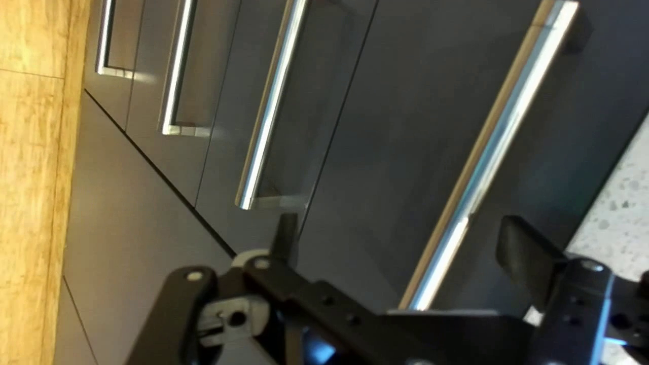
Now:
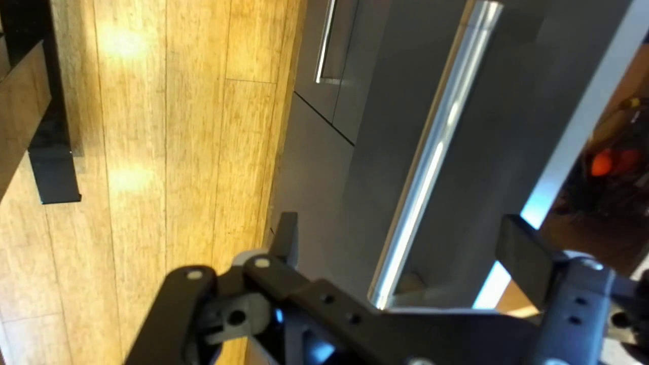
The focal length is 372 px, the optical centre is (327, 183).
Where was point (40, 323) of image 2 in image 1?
out of view
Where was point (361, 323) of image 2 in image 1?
on the gripper
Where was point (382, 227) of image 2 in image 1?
hidden
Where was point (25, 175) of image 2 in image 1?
out of view
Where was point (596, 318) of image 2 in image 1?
on the gripper
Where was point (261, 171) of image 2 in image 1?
[49, 197]
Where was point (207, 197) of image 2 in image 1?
out of view
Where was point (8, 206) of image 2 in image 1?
out of view
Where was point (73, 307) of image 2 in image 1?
out of view
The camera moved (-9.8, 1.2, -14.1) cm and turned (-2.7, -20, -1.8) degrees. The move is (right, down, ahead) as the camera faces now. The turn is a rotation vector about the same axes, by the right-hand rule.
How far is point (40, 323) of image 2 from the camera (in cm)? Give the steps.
Match in image 1: out of view, so can't triangulate
Estimated depth ≈ 107.4 cm
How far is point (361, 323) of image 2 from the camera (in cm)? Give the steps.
Match in image 1: it moves with the camera, so can't triangulate
Estimated depth ≈ 8.2 cm
